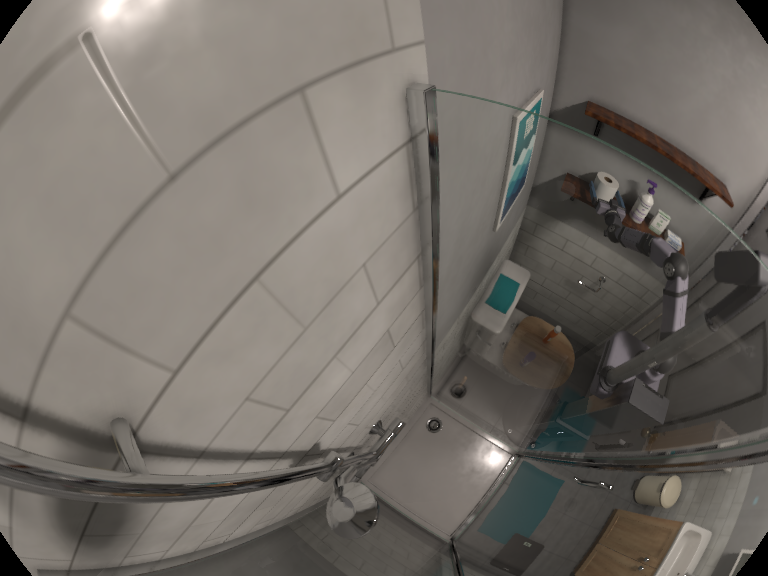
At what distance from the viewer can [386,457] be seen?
63.26 inches

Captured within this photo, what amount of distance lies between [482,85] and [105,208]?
45.6 centimetres

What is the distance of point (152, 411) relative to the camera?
0.489 ft

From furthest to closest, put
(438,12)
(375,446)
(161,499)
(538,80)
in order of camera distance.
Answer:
1. (375,446)
2. (538,80)
3. (438,12)
4. (161,499)

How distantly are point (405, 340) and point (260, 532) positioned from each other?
692 mm

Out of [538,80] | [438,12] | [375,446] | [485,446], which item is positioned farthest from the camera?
[485,446]

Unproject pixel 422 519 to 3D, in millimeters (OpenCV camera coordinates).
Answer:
(255, 1534, 1348)

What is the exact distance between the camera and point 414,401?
1349 mm

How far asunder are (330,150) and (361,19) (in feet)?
0.363

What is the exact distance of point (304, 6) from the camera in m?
0.099

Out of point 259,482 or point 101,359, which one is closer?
point 101,359

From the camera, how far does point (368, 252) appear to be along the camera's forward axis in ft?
1.003

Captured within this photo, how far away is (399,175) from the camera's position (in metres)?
0.277

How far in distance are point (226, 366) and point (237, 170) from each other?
16.2 centimetres

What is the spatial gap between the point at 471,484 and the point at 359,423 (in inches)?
54.22

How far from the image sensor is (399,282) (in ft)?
1.368

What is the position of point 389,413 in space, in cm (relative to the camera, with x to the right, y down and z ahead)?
(2.0, 46.5, 94.4)

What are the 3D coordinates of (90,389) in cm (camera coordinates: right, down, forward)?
(-19.6, 6.8, 9.7)

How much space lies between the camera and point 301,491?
1.958ft

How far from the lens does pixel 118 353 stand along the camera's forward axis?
11.4cm

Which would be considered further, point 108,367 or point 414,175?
point 414,175

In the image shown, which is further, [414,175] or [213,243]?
[414,175]

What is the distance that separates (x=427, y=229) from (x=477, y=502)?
74.20 inches
